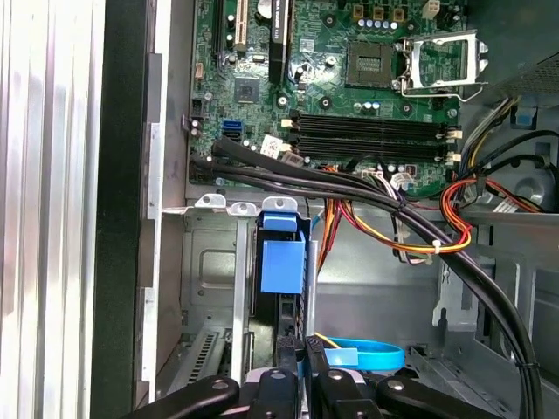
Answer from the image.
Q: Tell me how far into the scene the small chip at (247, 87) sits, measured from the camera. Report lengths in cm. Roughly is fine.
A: Approx. 31 cm.
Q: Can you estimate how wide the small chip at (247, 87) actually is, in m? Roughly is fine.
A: Approx. 0.02 m.
